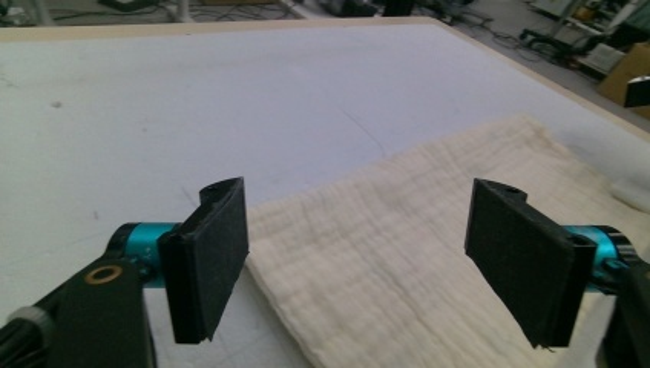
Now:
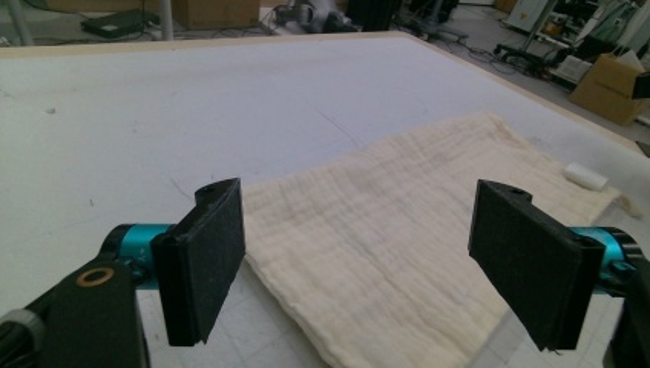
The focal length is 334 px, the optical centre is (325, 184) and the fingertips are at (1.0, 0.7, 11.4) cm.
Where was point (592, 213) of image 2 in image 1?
[644, 240]
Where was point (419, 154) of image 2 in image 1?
[453, 165]
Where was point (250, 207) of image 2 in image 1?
[269, 229]
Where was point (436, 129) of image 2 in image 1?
[471, 136]
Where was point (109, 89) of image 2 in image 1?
[118, 79]
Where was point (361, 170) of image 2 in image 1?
[390, 185]
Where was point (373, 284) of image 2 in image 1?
[403, 324]
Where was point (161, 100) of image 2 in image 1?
[174, 93]
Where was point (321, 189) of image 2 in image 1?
[347, 207]
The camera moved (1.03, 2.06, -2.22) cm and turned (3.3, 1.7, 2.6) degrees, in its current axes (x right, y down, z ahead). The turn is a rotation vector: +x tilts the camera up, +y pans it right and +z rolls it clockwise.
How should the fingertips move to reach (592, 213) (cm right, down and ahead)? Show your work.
Same point in image 1: (644, 240)
Lens distortion: small
Corrected for the turn = (644, 240) rotated by (-3.3, -1.7, -2.6) degrees = (631, 244)
Shift in x = 631 − 592 = 39 px
Pixels from centre = 631 − 325 = 306 px
Depth = (focal length × move right − pixels from centre × move ahead) ÷ shift = (334 × 1.03 − 306 × (-2.22)) ÷ 39 = (344.02 − (-679.32)) ÷ 39 = 1023.34 ÷ 39 = 26.2 cm
Right of the camera ≈ 21.2 cm
Down from the camera ≈ 2.4 cm
Offset = (right, down, depth) − fingertips = (21.2, 2.4, 26.2) − (1.0, 0.7, 11.4) = (20.2, 1.7, 14.8) cm
Between the fingers? no
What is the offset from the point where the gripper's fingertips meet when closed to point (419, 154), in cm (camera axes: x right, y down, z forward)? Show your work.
Same point in image 1: (453, 165)
Lens distortion: small
Corrected for the turn = (453, 165) rotated by (-3.3, -1.7, -2.6) degrees = (441, 179)
Shift in y = 179 − 154 = 25 px
Pixels from centre = 179 − 184 = -5 px
Depth = (focal length × move down − pixels from centre × move ahead) ÷ shift = (334 × 2.06 − (-5) × (-2.22)) ÷ 25 = (688.04 − 11.1) ÷ 25 = 676.94 ÷ 25 = 27.1 cm
Right of the camera = (x − centre x) × depth ÷ focal length = (419 − 325) × 27.1 ÷ 334 = 7.6 cm
Down from the camera = (y − centre y) × depth ÷ focal length = (154 − 184) × 27.1 ÷ 334 = -2.4 cm
Offset = (right, down, depth) − fingertips = (7.6, -2.4, 27.1) − (1.0, 0.7, 11.4) = (6.6, -3.1, 15.7) cm
Between the fingers? no
